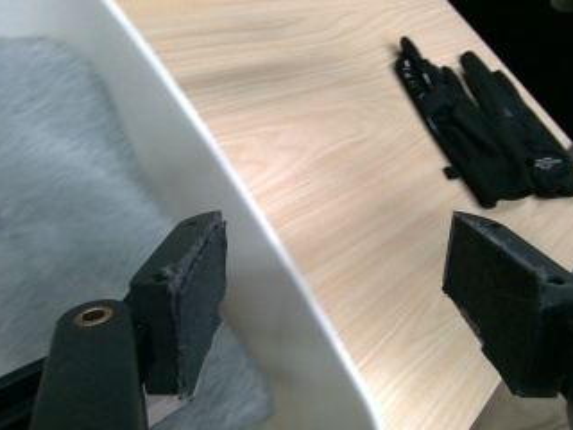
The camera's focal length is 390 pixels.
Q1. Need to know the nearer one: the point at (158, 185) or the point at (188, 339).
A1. Looks like the point at (188, 339).

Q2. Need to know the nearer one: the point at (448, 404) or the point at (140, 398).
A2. Looks like the point at (140, 398).

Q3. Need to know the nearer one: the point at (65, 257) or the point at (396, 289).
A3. Looks like the point at (65, 257).

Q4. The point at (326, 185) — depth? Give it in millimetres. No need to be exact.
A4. The depth is 312 mm.

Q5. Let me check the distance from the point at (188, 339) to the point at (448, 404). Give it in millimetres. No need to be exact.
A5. approx 256 mm

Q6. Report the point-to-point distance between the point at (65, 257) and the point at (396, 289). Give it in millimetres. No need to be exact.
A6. It comes to 222 mm.

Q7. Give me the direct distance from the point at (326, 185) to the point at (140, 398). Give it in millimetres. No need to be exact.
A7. Roughly 272 mm.

